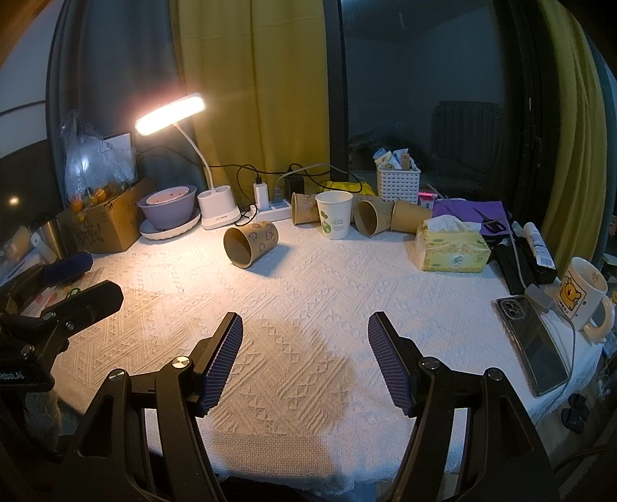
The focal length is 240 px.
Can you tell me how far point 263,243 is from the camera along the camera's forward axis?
0.40m

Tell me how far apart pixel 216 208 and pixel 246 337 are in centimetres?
39.6

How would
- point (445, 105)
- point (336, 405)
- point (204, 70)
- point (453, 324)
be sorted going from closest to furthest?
point (336, 405)
point (453, 324)
point (204, 70)
point (445, 105)

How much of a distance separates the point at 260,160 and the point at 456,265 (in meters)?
0.50

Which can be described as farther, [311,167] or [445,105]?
[445,105]

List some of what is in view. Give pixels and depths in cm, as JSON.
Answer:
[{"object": "tipped cup", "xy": [251, 244], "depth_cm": 37.0}]

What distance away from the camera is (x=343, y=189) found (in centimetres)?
54.0

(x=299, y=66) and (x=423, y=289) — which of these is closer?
(x=423, y=289)

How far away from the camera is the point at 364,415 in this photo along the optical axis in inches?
7.02

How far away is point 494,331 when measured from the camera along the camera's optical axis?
223mm

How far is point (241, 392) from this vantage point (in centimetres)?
20.7

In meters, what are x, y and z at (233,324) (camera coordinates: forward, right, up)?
(0.105, -0.034, -0.034)

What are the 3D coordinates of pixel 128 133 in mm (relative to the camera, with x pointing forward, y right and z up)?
(488, -522, 352)

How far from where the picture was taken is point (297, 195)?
504mm

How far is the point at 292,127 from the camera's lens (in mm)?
505

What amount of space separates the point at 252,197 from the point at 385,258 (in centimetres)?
37.5

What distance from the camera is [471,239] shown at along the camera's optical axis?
0.32 m

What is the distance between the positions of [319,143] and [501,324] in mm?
525
